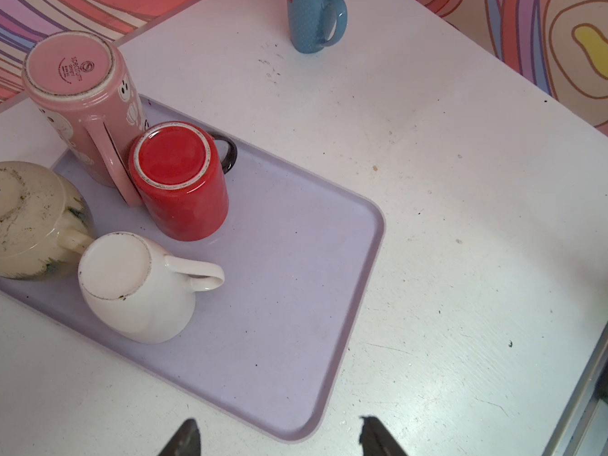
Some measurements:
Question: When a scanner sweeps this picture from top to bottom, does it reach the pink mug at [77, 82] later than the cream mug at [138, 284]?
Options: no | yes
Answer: no

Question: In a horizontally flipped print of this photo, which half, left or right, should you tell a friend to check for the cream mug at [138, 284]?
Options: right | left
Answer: right

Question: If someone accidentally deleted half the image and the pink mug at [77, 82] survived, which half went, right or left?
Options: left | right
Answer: right

